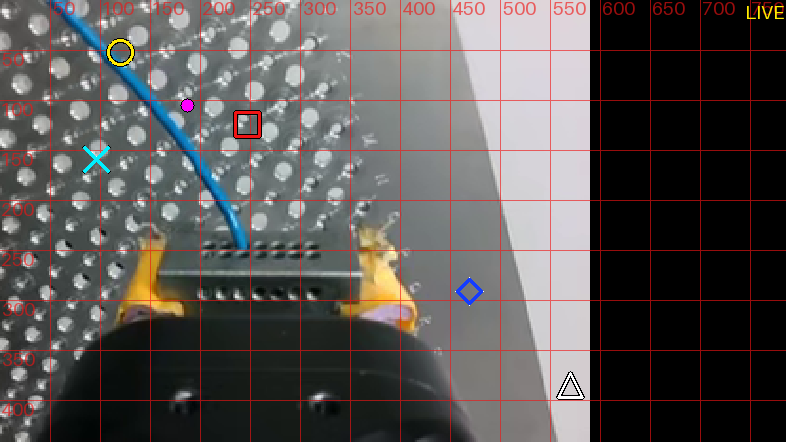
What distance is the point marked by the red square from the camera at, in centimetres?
It's roughly 26.0 cm from the lens.

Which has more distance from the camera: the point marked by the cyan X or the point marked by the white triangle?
The point marked by the white triangle is the farther one.

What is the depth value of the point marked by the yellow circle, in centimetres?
The depth is 24.9 cm.

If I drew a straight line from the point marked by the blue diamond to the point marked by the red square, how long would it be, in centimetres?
I'd say 14.1 cm.

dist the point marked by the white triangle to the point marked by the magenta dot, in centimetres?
Estimated: 31.1 cm.

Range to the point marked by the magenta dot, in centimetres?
I'd estimate 25.7 cm.

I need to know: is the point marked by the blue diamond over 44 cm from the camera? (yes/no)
No

